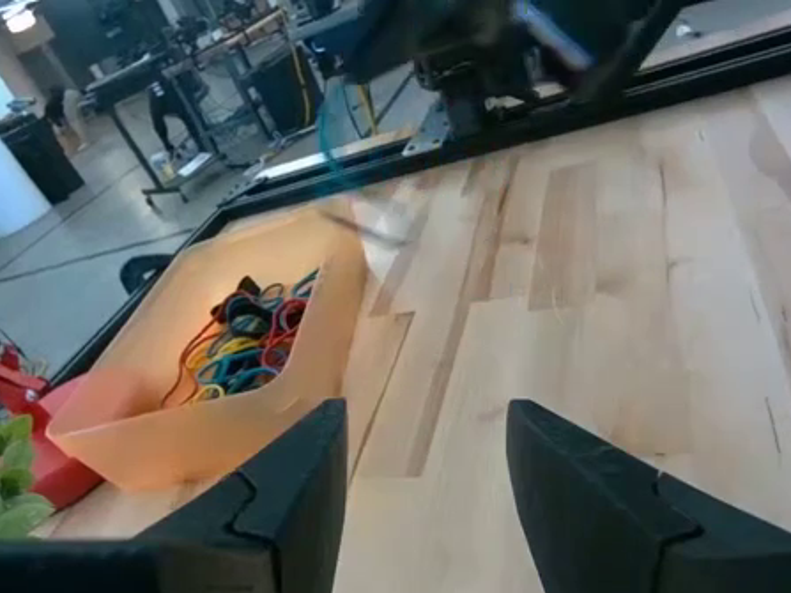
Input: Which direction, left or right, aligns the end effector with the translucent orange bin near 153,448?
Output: My answer: left.
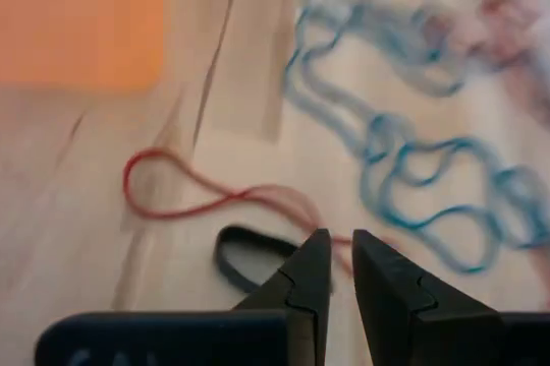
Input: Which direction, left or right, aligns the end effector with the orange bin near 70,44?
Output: My answer: left.
